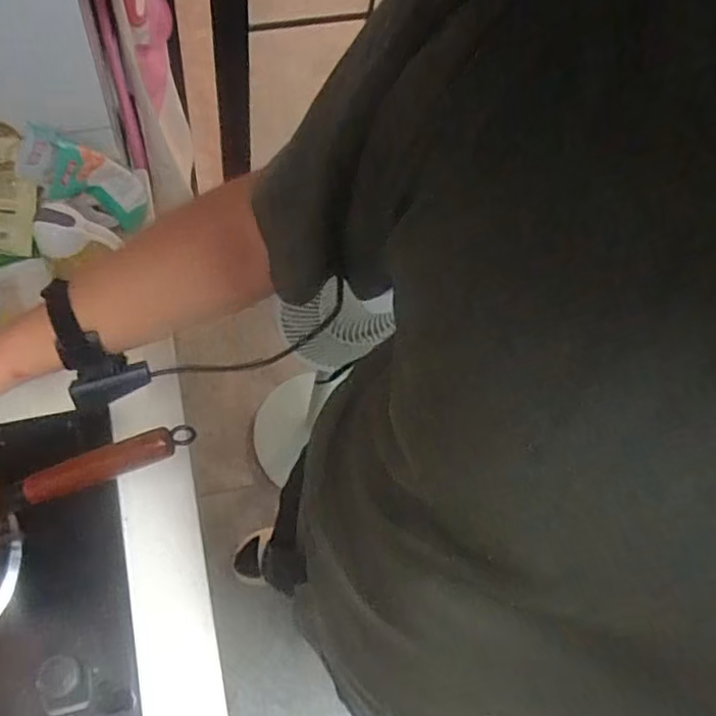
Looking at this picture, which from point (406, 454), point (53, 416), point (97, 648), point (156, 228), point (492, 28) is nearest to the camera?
point (492, 28)

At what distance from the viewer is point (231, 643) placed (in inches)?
57.56

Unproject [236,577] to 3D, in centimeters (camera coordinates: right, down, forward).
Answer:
(-31.3, 54.6, 152.2)

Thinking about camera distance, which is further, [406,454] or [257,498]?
[257,498]

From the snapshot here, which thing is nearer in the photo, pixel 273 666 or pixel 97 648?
pixel 97 648

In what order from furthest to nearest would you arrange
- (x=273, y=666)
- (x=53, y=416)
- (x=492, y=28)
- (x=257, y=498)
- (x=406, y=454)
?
1. (x=257, y=498)
2. (x=273, y=666)
3. (x=53, y=416)
4. (x=406, y=454)
5. (x=492, y=28)

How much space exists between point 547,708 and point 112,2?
1.07m

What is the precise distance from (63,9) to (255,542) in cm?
123.7

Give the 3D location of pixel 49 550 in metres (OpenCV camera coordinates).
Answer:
(-0.362, 0.224, 0.683)

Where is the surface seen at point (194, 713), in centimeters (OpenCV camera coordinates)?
(-18.8, 39.8, 68.1)

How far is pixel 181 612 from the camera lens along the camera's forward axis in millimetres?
718

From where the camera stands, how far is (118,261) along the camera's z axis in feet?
1.55

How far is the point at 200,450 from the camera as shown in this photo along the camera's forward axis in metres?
1.65

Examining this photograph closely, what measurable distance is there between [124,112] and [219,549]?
1041mm

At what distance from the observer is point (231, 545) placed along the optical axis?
5.130 feet

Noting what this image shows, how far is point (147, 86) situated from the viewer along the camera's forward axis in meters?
1.16

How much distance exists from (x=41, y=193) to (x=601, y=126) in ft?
2.83

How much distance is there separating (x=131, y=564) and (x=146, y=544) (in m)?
0.03

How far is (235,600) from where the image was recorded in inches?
59.16

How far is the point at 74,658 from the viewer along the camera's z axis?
66.6 centimetres

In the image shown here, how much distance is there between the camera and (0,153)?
921 millimetres

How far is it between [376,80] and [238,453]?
1537 millimetres

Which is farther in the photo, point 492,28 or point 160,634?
point 160,634
